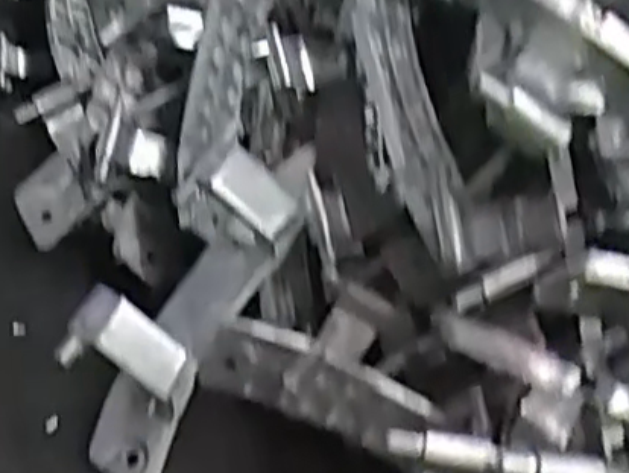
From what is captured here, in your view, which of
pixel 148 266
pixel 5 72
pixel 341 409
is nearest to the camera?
pixel 341 409

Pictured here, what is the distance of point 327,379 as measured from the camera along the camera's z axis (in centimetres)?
35.7

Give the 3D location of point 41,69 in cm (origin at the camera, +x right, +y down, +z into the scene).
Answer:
(-14.8, -9.1, 53.4)

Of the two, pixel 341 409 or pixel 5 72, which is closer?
pixel 341 409

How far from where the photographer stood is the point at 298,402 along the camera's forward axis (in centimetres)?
35.9

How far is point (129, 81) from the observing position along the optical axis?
0.462 metres

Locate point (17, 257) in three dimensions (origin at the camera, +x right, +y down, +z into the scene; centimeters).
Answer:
(-13.5, 0.9, 43.9)

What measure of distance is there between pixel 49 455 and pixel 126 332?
72 mm

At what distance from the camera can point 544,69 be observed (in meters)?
0.329

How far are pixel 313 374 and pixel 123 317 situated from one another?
72 mm

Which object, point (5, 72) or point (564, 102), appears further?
point (5, 72)

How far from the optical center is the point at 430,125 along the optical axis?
39.6 cm

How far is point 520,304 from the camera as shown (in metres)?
0.343

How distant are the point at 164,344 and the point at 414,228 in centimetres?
10.2

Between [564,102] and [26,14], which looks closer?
[564,102]

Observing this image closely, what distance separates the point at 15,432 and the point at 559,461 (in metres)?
0.215

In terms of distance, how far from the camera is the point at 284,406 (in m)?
0.362

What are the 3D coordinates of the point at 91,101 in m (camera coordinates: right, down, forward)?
(-0.105, -0.064, 0.465)

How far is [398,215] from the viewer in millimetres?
382

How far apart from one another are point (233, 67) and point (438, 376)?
15.9 cm

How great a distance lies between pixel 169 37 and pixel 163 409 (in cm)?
19.7

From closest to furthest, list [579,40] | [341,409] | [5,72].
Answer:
[579,40]
[341,409]
[5,72]

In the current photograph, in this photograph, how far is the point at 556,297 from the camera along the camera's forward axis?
32.7 cm
